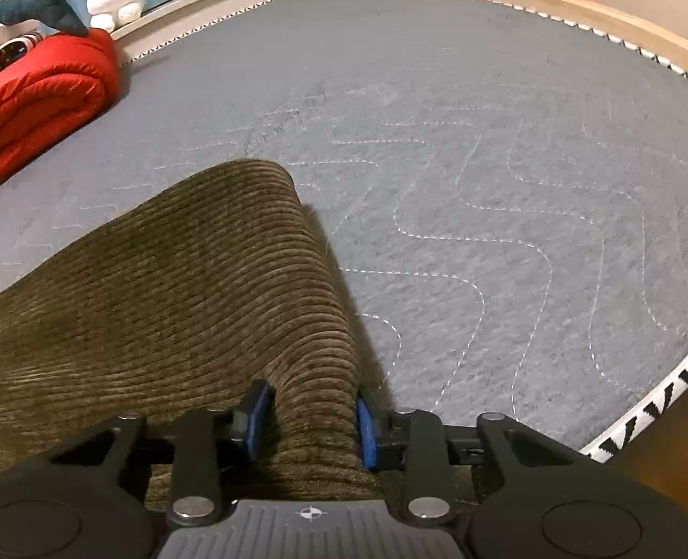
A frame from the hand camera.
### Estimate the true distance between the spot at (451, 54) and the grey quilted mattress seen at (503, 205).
0.376 m

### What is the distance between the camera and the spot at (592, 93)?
0.391 m

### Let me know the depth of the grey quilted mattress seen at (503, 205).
0.290 m

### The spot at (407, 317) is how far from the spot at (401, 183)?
0.139 m

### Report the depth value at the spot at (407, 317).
0.242 m

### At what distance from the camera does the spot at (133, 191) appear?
0.447 m

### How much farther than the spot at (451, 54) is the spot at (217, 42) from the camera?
0.411 m

